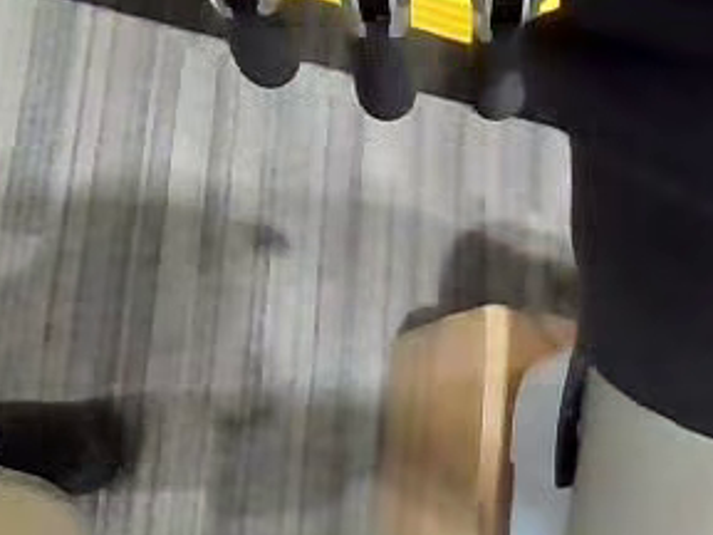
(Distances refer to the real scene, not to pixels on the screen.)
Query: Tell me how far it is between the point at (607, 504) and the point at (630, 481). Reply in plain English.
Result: approx 0.2 inches
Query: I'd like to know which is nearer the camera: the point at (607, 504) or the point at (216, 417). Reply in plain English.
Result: The point at (607, 504) is the nearer one.
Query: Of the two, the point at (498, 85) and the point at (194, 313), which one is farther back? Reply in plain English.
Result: The point at (194, 313), by depth.
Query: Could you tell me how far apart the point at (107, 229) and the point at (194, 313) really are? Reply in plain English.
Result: Straight line: 3.4 inches.
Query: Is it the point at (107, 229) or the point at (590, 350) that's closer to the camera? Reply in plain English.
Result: The point at (590, 350) sits closer.
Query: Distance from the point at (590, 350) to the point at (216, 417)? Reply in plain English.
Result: ~21.4 inches
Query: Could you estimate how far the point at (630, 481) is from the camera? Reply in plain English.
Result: Somewhere near 3.3 inches.
